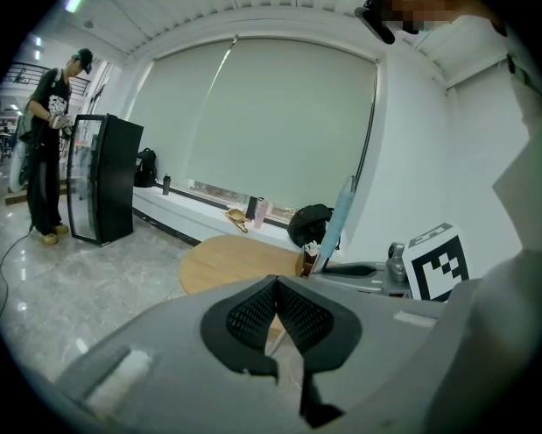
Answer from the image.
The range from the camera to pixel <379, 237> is 92.8 centimeters.
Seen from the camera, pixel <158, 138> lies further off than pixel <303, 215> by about 22.1 centimeters.
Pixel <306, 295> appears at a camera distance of 7.9 centimeters.
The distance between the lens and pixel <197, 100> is 105.7 centimeters.
